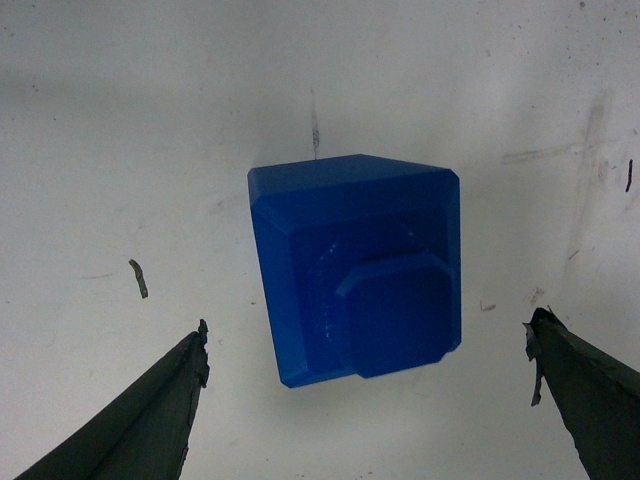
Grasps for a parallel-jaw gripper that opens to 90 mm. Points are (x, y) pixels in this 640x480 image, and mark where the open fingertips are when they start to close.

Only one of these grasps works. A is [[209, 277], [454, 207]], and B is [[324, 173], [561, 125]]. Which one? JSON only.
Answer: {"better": "A", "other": "finger_hits_object"}

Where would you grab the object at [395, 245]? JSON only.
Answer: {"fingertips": [[247, 391], [418, 106]]}

